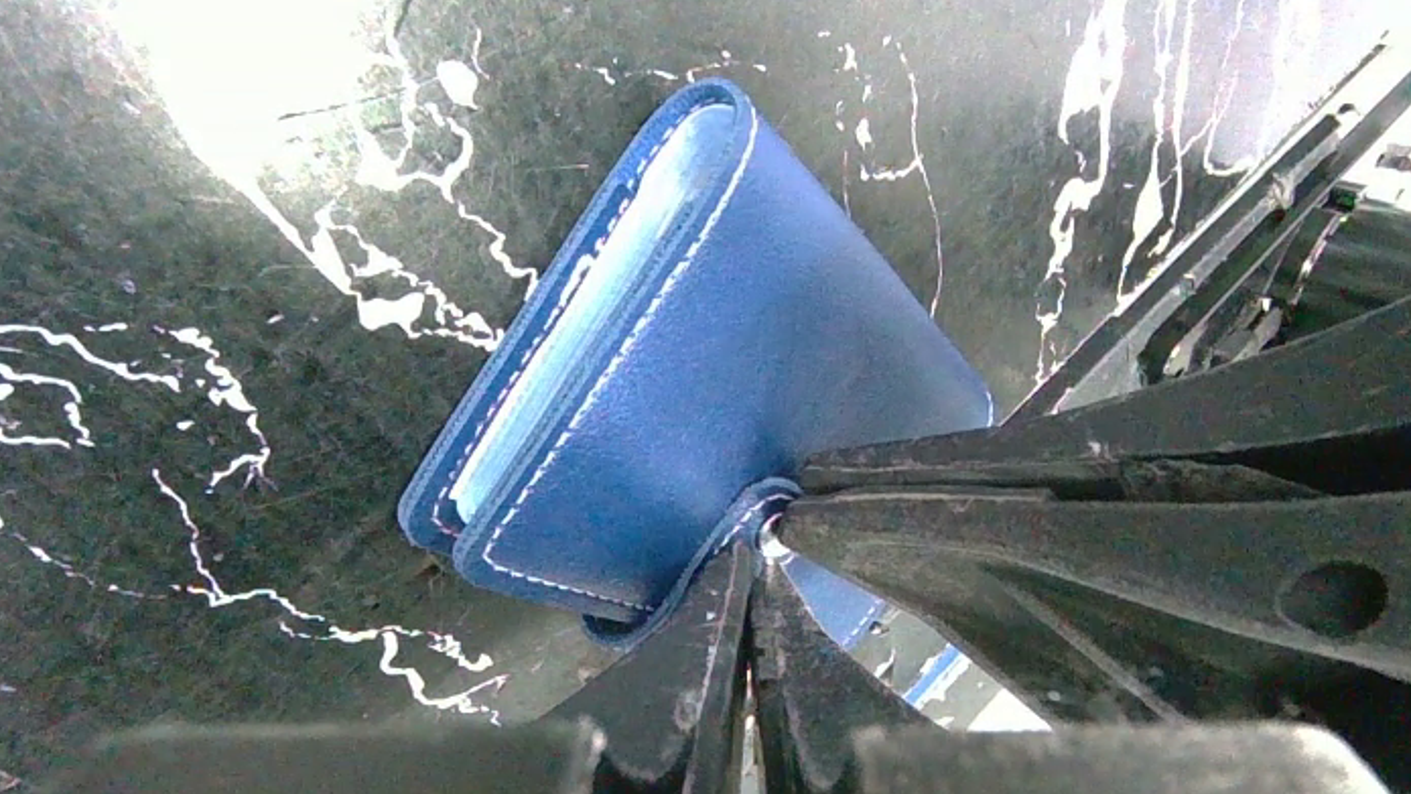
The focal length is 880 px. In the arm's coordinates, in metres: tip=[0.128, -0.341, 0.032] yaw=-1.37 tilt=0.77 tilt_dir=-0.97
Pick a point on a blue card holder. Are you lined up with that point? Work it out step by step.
Blue card holder: pixel (719, 348)
Where the gripper would land, going straight down: (674, 510)
Offset right in the image: about -0.002 m
Offset up in the image: about 0.040 m
Image right, in the arm's axes = (cos(yaw), sin(yaw)) = (cos(-1.37), sin(-1.37)) = (0.199, -0.980)
Image up, in the arm's axes = (-sin(yaw), cos(yaw)) = (0.980, 0.199)
Move = offset right * image right + offset up * image up = -0.002 * (0.199, -0.980) + 0.040 * (0.980, 0.199) = (0.039, 0.010) m
Goal = tip + move = (0.128, -0.341) + (0.039, 0.010) = (0.167, -0.331) m
Distance to move = sqrt(0.039^2 + 0.010^2) = 0.040 m
Lined up (within 0.02 m)? 0.040 >= 0.02, so no
